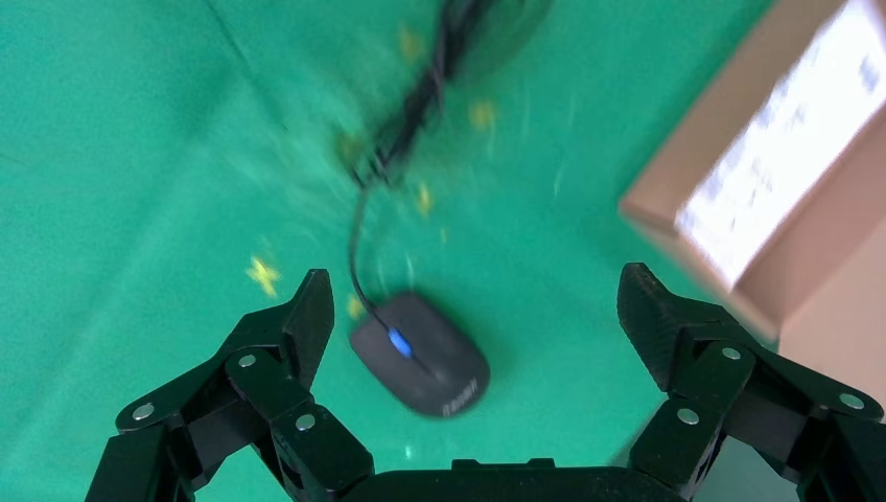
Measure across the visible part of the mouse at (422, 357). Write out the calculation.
True size ≈ 6.2 cm
Edges: (390, 392), (453, 325)
Size in the image = sqrt((453 - 390)^2 + (392 - 325)^2) = 92 px
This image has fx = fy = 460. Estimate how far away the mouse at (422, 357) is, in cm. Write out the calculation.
Depth = focal length * true size / size in the image = 460 * 6.2 / 92 = 31.0 cm
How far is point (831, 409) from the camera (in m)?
0.085
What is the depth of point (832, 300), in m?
0.356
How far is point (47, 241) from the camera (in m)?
0.207
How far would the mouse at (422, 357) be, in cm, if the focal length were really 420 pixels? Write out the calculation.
Depth = focal length * true size / size in the image = 420 * 6.2 / 92 = 28.3 cm
